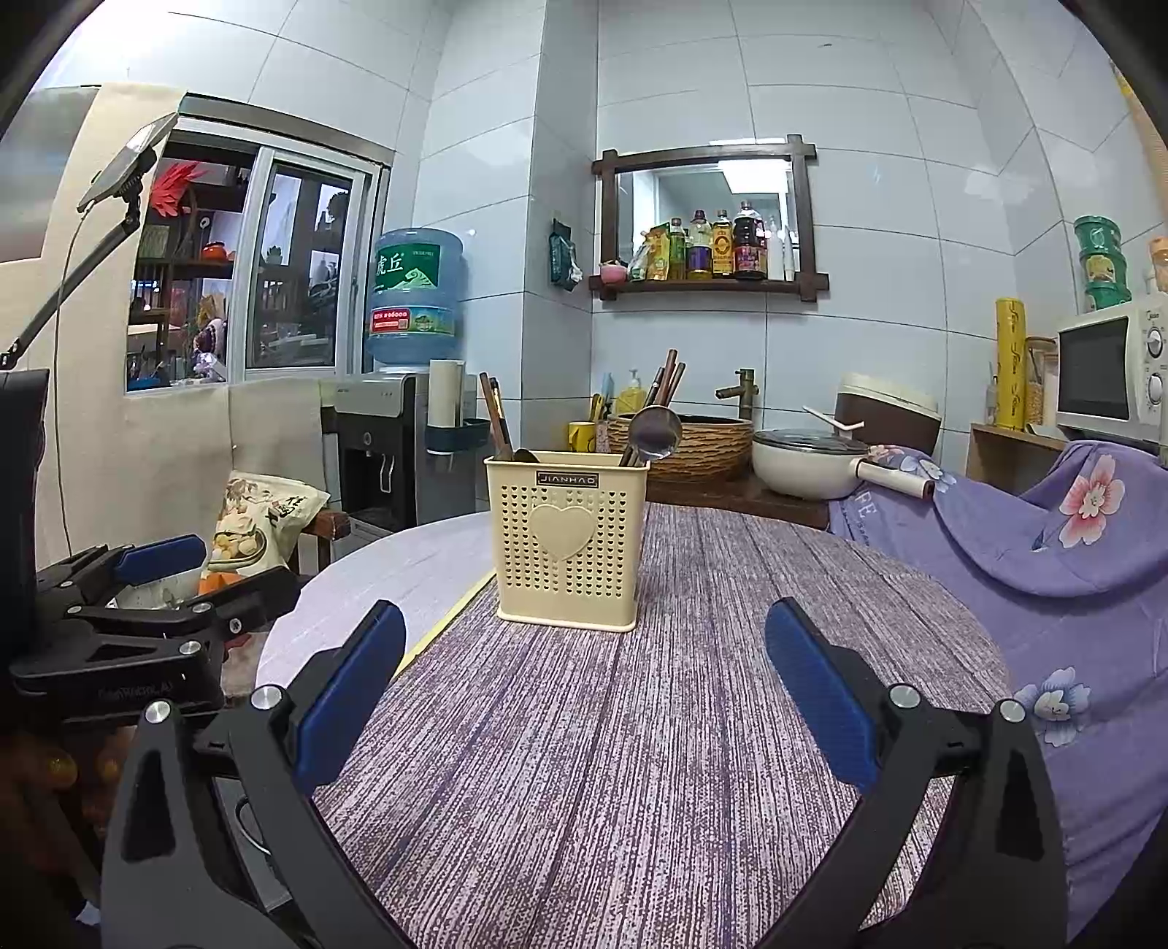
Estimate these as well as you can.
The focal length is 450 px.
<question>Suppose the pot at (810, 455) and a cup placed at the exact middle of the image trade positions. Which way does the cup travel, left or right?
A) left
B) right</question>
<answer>B) right</answer>
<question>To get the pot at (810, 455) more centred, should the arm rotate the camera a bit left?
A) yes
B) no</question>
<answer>B) no</answer>
